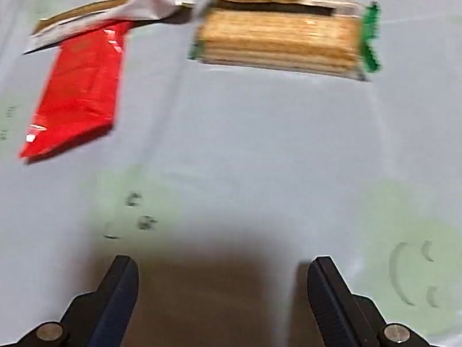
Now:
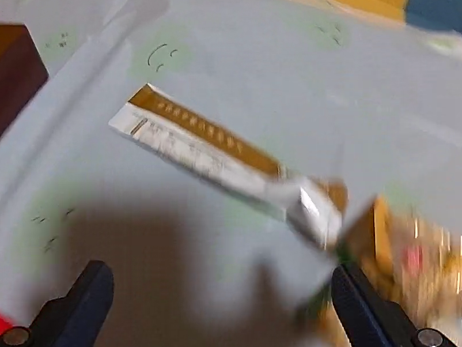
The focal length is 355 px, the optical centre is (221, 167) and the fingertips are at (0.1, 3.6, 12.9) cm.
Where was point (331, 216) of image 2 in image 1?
out of view
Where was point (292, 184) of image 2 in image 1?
out of view
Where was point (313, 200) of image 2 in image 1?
out of view
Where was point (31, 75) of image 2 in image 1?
out of view
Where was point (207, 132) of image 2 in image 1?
[84, 10]
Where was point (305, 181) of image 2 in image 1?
out of view
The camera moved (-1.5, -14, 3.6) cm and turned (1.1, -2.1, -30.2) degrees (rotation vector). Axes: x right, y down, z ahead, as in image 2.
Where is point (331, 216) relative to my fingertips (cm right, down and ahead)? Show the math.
Same point in image 1: out of view, so can't triangulate
Depth ≈ 18.7 cm
Right of the camera ≈ 6.0 cm
Down from the camera ≈ 2.7 cm
From the fingertips = (right, down, depth) - fingertips = (6.0, 2.7, 18.7) - (0.1, 3.6, 12.9) = (5.9, -0.9, 5.8) cm
Between the fingers? no
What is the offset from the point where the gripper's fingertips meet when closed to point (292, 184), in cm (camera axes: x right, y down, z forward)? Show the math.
Same point in image 1: out of view, so can't triangulate
Depth ≈ 19.1 cm
Right of the camera = (x - centre x) * depth / focal length = (292 - 221) * 19.1 / 355 = 3.8 cm
Down from the camera = (y - centre y) * depth / focal length = (184 - 167) * 19.1 / 355 = 0.9 cm
From the fingertips = (right, down, depth) - fingertips = (3.8, 0.9, 19.1) - (0.1, 3.6, 12.9) = (3.7, -2.7, 6.2) cm
Between the fingers? no
